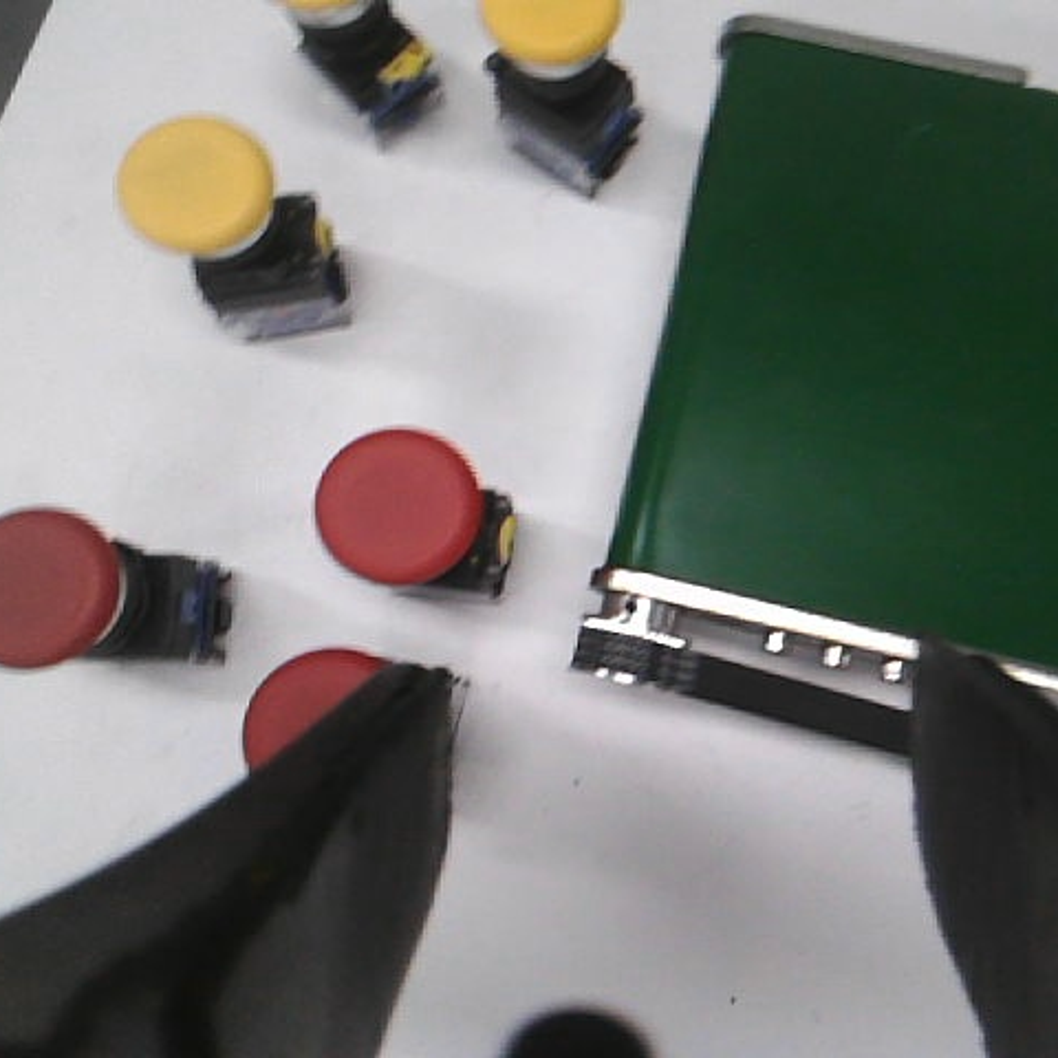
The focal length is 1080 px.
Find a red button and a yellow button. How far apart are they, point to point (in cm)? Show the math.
Red button: at (45, 571), depth ≈ 24.5 cm
Yellow button: at (197, 177), depth ≈ 26.9 cm
Gap in the image plane ≈ 9.8 cm
Depth gap = 26.9 − 24.5 = 2.4 cm
Straight-line distance = √(gap in the image plane² + depth gap²) = √(9.8² + 2.4²) = 10.1 cm
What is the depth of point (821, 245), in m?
0.273
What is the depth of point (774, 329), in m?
0.268
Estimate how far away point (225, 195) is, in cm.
26.8
